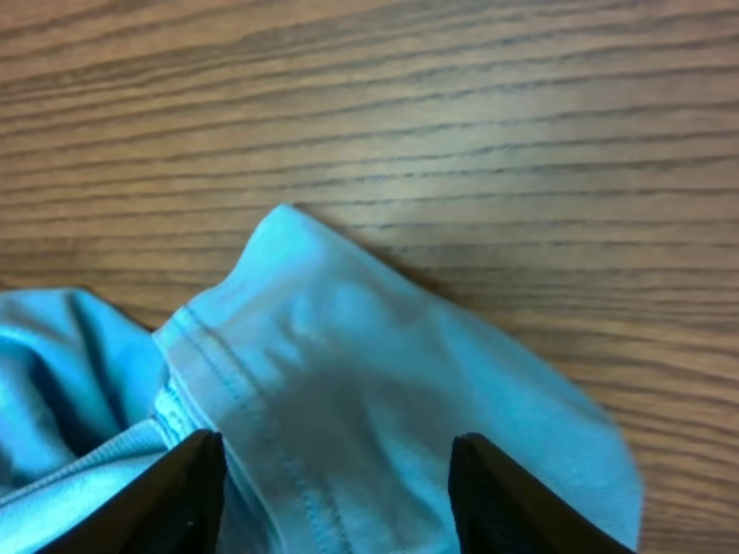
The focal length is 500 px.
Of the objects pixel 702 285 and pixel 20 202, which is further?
pixel 20 202

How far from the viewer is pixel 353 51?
0.185m

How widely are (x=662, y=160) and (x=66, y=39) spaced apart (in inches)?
9.23

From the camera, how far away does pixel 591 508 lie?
0.433 feet

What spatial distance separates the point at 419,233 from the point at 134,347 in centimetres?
12.4

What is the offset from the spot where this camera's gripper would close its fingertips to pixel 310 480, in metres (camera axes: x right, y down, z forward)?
(-0.008, 0.016, 0.028)

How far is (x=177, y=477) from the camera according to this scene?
7.2 centimetres

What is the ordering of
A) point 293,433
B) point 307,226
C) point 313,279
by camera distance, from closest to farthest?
1. point 293,433
2. point 313,279
3. point 307,226

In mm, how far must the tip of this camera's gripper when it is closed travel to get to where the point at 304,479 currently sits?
33

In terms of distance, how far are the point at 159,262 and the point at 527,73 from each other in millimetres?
158

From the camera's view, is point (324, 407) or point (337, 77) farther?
point (337, 77)

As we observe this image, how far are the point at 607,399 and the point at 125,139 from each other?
8.34 inches

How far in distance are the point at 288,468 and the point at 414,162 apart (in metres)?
0.116

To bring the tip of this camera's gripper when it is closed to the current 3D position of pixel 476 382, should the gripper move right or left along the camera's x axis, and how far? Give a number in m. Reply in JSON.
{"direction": "right", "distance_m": 0.037}

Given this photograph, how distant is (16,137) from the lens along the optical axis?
20.4cm

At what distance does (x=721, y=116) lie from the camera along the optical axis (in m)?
0.174

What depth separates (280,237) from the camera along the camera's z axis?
0.178 m

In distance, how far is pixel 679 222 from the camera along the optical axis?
0.178 m

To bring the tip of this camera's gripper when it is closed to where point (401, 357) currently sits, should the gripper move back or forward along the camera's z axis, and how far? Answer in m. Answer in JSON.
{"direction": "forward", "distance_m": 0.052}

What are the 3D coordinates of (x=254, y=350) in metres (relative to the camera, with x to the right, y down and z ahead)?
(-0.032, 0.020, 0.136)

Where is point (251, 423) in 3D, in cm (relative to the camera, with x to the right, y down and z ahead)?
(-3.0, 3.7, 12.4)

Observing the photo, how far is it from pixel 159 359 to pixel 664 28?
21.8 centimetres

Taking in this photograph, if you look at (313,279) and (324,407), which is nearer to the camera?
(324,407)

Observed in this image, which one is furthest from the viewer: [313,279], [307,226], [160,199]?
[160,199]

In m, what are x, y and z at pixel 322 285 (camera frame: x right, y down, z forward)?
(-0.015, 0.003, 0.153)

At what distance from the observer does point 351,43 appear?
18.5 cm

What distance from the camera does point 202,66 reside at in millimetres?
192
